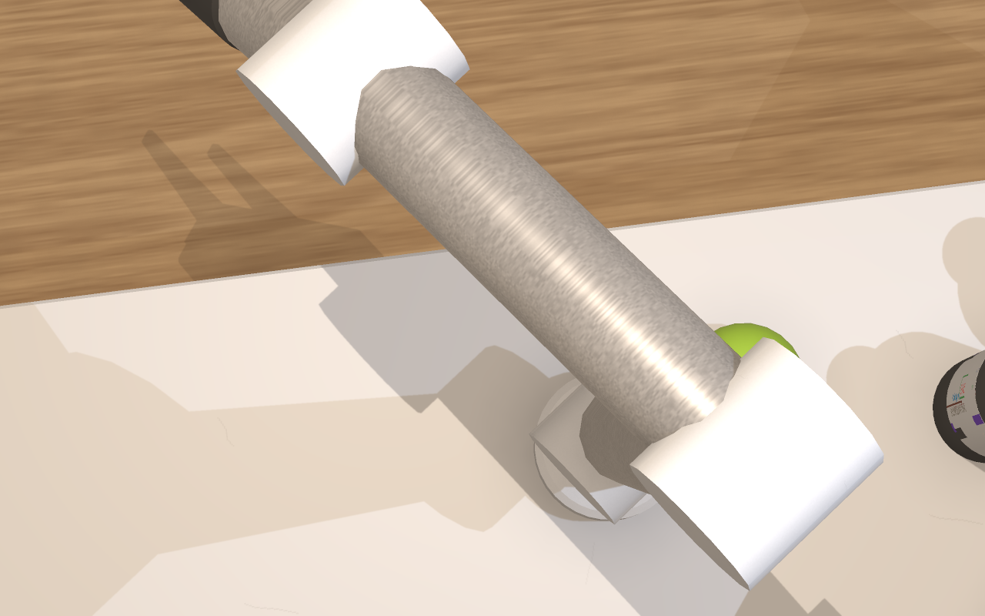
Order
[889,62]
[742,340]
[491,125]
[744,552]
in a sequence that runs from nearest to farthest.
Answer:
[744,552]
[491,125]
[742,340]
[889,62]

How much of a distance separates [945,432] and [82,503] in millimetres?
475

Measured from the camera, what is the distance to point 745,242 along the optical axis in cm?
133.0

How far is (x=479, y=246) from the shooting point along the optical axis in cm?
87.5

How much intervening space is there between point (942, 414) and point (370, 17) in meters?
0.521

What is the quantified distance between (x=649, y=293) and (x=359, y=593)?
49.5cm

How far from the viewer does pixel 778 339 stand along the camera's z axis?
4.185 ft

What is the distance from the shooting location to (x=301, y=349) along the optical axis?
4.339ft

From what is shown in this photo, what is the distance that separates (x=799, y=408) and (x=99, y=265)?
1.345m

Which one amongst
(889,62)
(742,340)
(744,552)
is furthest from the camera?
(889,62)

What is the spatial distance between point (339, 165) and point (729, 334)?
419 millimetres

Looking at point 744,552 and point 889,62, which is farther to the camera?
point 889,62

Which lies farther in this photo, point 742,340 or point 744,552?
point 742,340

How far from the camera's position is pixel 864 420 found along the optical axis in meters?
1.319

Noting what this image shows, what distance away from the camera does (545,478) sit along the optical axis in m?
1.283

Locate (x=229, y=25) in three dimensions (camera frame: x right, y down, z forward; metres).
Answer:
(-0.106, -0.114, 0.956)

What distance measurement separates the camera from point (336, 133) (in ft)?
2.939

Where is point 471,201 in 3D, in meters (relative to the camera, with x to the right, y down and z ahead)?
(-0.008, -0.039, 0.875)

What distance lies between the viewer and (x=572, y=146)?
210.2 centimetres

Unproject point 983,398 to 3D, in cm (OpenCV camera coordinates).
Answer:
(24.5, 4.5, 118.6)

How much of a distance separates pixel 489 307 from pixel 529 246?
0.461m

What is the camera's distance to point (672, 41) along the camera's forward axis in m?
2.113
